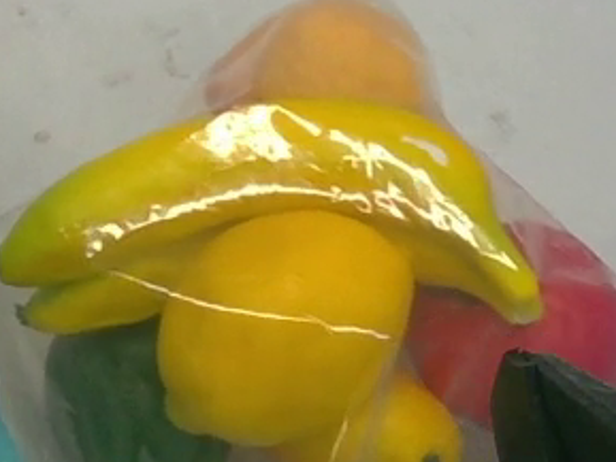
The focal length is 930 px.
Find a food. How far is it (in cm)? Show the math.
Location: (282, 320)
Edge pixels: (252, 445), (311, 212)
Span in pixels = √((311 − 252)² + (445 − 212)²) = 240 px
Actual span ≈ 7.4 cm
Distance from the camera = focal length × actual span ÷ span in pixels = 930 × 7.4 ÷ 240 = 28.7 cm
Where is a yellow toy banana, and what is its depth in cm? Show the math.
Location: (350, 156)
Edge pixels: (58, 183), (495, 216)
Span in pixels = √((495 − 58)² + (216 − 183)²) = 438 px
Actual span ≈ 13.6 cm
Distance from the camera = focal length × actual span ÷ span in pixels = 930 × 13.6 ÷ 438 = 28.9 cm
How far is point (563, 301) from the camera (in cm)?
29.3
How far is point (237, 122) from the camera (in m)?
0.29
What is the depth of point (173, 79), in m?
0.47
